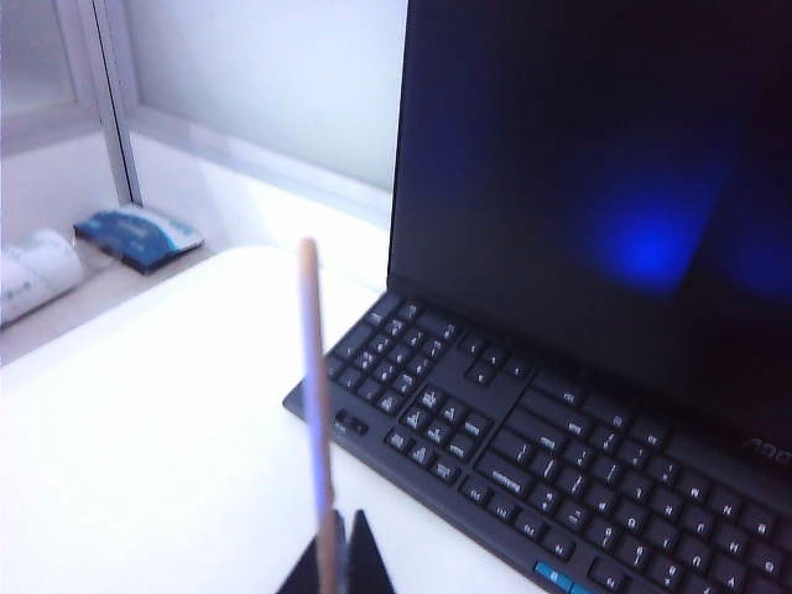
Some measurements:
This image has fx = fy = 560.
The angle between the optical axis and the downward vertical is 55 degrees.
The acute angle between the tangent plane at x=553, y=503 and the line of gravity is 74 degrees.
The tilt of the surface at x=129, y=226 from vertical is 88 degrees.
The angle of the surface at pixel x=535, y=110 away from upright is 1 degree.
